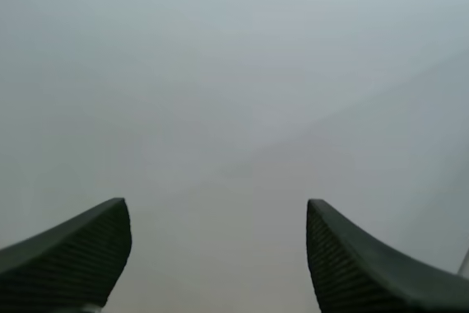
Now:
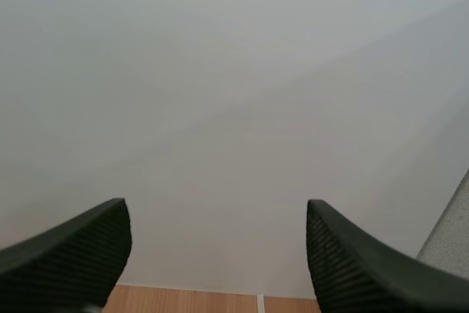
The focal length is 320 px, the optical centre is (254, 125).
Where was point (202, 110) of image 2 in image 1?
[215, 162]
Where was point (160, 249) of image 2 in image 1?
[173, 302]
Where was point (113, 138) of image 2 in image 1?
[128, 190]
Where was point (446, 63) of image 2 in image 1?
[451, 110]
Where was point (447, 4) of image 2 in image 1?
[446, 55]
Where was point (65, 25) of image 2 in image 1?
[88, 86]
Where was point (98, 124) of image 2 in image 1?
[115, 177]
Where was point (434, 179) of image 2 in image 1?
[451, 224]
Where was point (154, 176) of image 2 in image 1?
[168, 227]
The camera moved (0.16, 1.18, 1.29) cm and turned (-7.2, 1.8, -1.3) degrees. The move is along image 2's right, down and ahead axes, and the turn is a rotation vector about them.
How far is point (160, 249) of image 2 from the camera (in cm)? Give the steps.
Match in image 1: (173, 302)
Lens distortion: small
Without the rotation = (173, 302) rotated by (7.2, -1.8, 1.3) degrees = (164, 252)
Disparity in x = 164 − 160 = 4 px, too small to triangulate
Estimated depth ≈ 50.7 cm
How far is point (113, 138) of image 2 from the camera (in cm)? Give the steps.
Match in image 1: (128, 190)
Lens distortion: small
Without the rotation = (128, 190) rotated by (7.2, -1.8, 1.3) degrees = (117, 147)
Disparity in y = 147 − 138 = 9 px, too small to triangulate
Estimated depth ≈ 40.6 cm
